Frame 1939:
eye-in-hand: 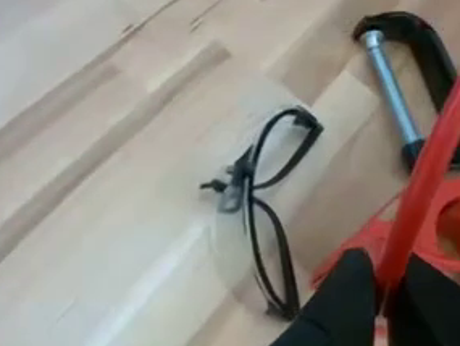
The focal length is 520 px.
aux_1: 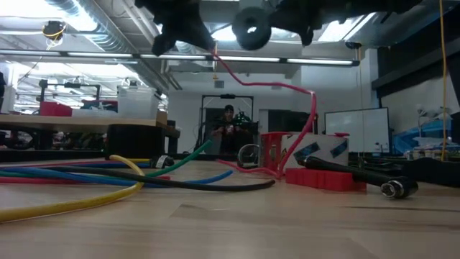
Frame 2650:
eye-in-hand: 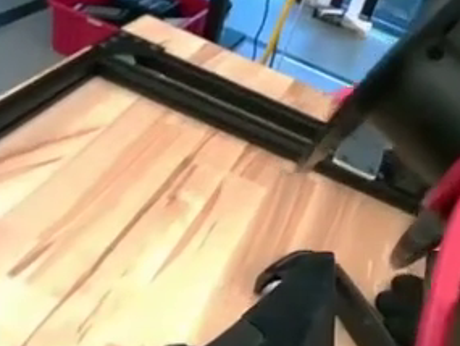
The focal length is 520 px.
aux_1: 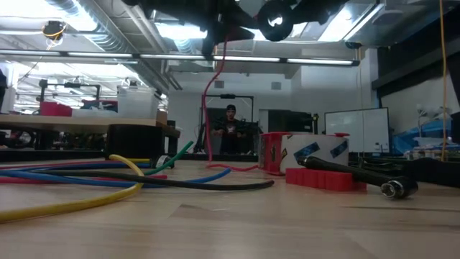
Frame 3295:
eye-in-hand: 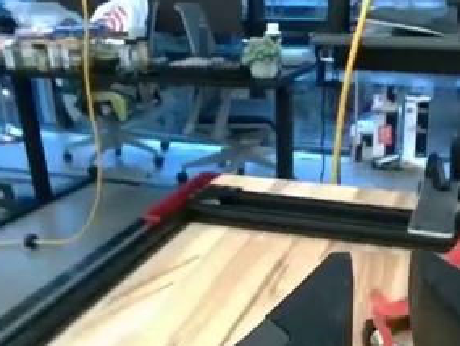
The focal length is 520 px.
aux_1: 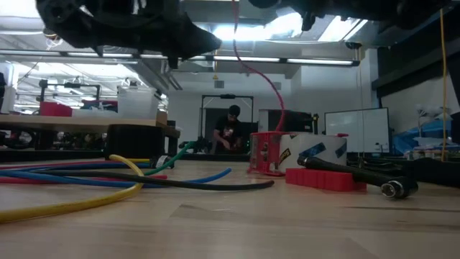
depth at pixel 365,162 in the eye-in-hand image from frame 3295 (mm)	3250
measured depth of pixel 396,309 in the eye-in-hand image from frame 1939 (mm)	83
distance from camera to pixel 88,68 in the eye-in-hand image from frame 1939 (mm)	364
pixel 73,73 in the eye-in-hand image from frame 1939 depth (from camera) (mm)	359
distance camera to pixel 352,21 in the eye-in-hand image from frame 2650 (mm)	3129
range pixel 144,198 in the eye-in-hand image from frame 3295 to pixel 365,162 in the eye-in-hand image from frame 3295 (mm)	1363
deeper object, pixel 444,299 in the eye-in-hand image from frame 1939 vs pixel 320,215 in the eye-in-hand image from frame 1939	pixel 320,215 in the eye-in-hand image from frame 1939
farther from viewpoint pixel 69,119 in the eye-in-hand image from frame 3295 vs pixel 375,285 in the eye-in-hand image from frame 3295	pixel 69,119 in the eye-in-hand image from frame 3295
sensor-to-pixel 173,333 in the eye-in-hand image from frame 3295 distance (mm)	470
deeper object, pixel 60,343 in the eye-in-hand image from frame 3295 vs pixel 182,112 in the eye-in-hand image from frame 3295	pixel 182,112 in the eye-in-hand image from frame 3295
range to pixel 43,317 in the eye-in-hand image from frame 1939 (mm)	290
